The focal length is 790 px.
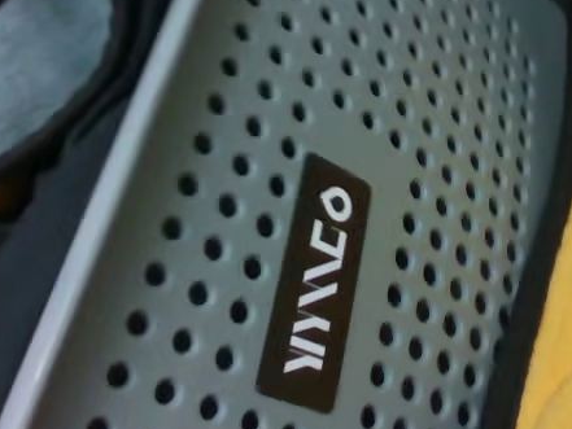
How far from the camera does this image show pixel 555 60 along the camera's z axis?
25.2 cm

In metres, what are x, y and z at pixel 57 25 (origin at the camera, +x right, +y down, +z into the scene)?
(-0.061, -0.051, 0.215)

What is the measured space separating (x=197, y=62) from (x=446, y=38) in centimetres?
8.5

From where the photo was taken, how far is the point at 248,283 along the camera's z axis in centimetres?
16.2

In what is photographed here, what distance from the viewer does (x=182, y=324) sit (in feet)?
0.50

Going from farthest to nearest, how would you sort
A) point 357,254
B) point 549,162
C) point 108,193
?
point 549,162
point 357,254
point 108,193

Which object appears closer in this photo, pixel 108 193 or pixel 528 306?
pixel 108 193

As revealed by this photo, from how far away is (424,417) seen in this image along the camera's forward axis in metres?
0.18

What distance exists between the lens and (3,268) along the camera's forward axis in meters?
0.15

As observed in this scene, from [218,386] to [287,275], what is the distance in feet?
0.09

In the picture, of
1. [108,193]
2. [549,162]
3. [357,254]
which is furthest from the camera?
[549,162]

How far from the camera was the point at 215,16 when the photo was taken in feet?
0.56

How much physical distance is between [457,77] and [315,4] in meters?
0.05

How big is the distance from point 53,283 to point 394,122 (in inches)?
3.70

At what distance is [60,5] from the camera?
217 mm

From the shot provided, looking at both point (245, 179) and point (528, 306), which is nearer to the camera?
point (245, 179)

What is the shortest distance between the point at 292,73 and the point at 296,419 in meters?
0.08

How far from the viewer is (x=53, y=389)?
0.442 feet

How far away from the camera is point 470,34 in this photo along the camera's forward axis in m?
0.23

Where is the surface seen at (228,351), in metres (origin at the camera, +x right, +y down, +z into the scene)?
(-0.011, 0.027, 0.157)

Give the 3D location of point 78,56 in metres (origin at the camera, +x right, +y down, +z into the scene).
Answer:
(-0.053, -0.041, 0.208)

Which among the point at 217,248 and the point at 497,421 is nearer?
the point at 217,248
